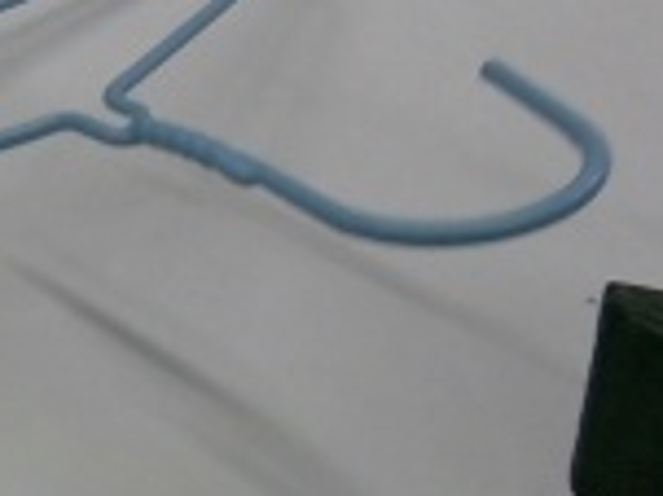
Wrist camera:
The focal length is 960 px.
> The spot at pixel (458, 370) or the spot at pixel (533, 212), farther from camera?
spot at pixel (533, 212)
> Could you estimate how far the spot at pixel (480, 305) is from the camera (cm)? Digits only.
22.7
> For this image, determine the depth of the spot at pixel (568, 164). Answer in cm. Digits only.
26.2
> Find the distance between the spot at pixel (489, 300) and the camera. Answer in cm. Digits only.
22.9
> What's the distance between the spot at pixel (98, 230) and the spot at pixel (458, 370) (cm)? Digits only.
9.3
> How far do you reckon the spot at pixel (568, 164) is from the spot at pixel (489, 300) (cm)? Digits only.
5.2
> In three-dimensional space, how far apart are the spot at pixel (199, 419) and the spot at pixel (533, 212) (cm)? Digits only.
9.9
